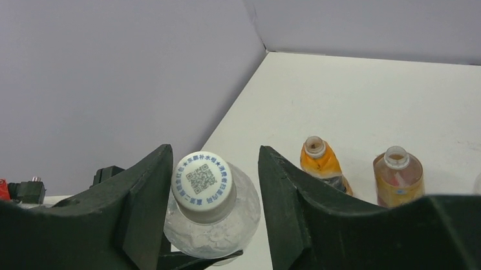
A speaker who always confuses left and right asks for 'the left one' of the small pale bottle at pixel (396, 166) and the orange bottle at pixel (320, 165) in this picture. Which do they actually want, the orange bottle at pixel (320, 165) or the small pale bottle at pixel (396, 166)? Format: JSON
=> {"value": "the small pale bottle"}
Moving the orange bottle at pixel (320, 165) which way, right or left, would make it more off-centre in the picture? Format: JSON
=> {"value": "right"}
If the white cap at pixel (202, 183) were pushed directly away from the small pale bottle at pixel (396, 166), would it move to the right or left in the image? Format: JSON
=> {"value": "left"}
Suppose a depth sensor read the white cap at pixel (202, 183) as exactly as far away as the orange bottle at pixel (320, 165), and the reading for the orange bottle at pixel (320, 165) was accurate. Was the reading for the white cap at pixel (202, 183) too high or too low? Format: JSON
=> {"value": "too high"}
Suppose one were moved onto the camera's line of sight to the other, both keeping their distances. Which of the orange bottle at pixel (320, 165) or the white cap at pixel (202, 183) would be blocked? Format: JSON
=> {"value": "the orange bottle"}
